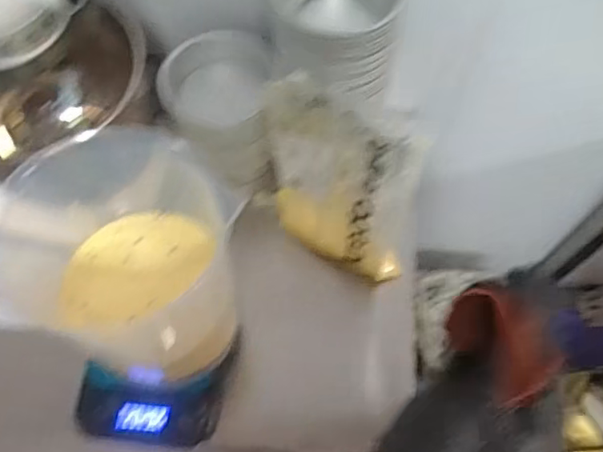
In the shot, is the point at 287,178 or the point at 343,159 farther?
the point at 287,178

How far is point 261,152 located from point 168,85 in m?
0.138

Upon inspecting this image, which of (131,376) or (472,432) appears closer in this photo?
(472,432)

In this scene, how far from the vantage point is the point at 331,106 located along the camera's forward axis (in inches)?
24.37

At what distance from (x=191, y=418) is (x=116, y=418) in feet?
0.275

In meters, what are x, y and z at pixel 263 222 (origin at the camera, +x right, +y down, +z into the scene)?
(-0.051, -0.005, 0.793)

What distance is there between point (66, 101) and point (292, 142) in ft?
0.924

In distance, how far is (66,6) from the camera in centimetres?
49.1

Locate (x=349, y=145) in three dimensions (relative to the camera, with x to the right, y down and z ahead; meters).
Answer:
(0.053, -0.090, 0.637)

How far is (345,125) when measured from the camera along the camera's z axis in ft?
2.042

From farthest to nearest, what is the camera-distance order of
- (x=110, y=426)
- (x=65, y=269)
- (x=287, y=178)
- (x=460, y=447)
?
(x=287, y=178) > (x=110, y=426) > (x=65, y=269) > (x=460, y=447)

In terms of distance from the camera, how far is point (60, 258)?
23.60 inches

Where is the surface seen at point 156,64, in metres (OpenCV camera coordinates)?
(-0.172, -0.193, 0.695)

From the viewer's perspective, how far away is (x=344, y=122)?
0.621 m

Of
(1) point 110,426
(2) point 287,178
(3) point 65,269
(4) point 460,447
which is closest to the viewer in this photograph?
(4) point 460,447

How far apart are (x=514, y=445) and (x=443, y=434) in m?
0.062

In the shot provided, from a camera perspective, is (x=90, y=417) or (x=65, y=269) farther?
(x=90, y=417)

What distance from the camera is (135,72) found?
61.8cm

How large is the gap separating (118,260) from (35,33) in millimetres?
227

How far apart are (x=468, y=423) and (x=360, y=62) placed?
398 mm

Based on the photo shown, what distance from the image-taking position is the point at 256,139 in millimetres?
726

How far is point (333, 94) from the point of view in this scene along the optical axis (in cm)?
60.8

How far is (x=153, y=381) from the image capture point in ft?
2.181
